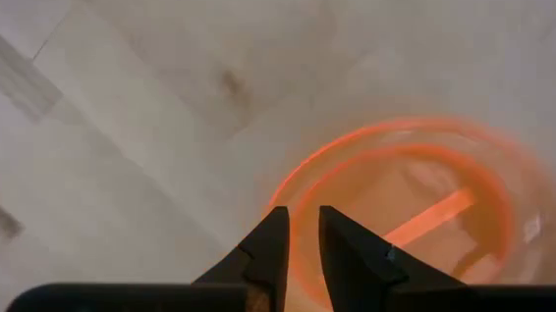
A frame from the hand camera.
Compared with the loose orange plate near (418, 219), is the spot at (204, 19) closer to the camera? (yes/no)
Yes.

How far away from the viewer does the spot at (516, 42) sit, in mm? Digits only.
143

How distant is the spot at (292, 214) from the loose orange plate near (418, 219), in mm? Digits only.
70

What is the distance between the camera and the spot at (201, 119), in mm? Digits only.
166

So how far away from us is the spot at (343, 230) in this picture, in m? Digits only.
0.084

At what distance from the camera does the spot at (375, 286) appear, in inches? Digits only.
2.4

